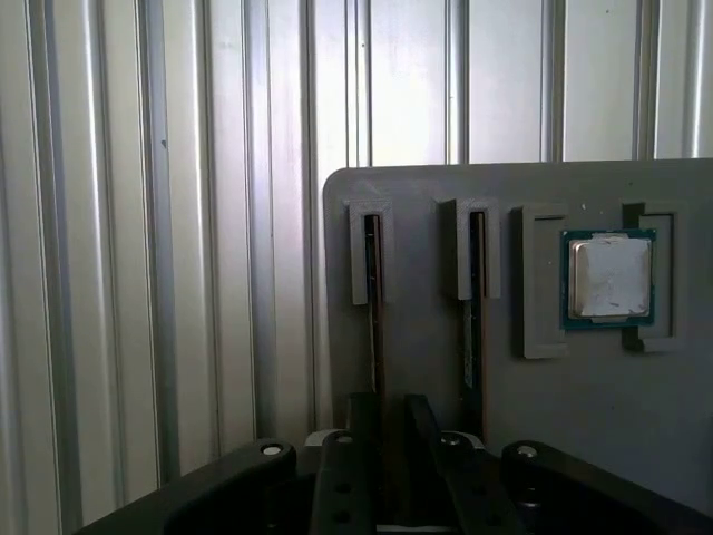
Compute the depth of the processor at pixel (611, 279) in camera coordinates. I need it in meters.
It's 0.163 m away.

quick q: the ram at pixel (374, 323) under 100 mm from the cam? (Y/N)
N

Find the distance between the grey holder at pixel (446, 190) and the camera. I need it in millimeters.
I'd say 169 mm.

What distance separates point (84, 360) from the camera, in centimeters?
Close to 17.4 cm.

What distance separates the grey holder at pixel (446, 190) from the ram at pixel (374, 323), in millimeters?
They're about 58 mm apart.

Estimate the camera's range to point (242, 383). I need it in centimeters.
I'd estimate 17.8 cm.

